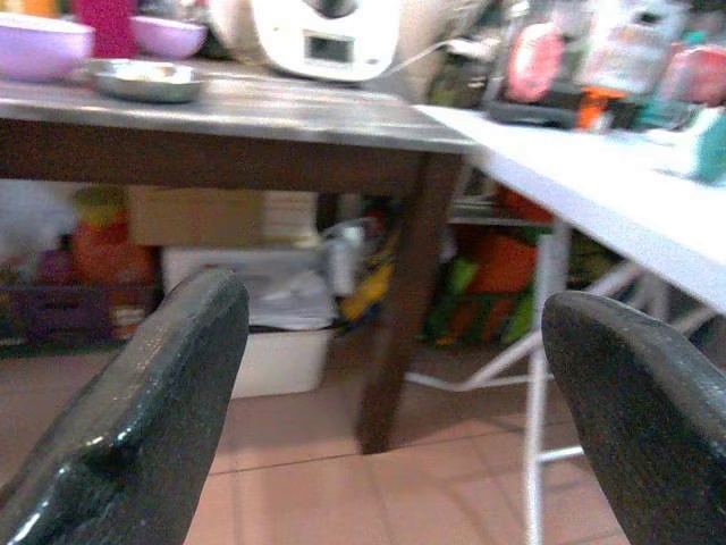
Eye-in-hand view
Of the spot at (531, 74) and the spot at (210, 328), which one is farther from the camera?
The spot at (531, 74).
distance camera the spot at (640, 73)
About 1041 millimeters.
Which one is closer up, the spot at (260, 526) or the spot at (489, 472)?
The spot at (260, 526).
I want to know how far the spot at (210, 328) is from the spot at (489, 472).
About 1077 millimeters.
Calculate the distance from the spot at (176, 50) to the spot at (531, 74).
About 715 millimeters.
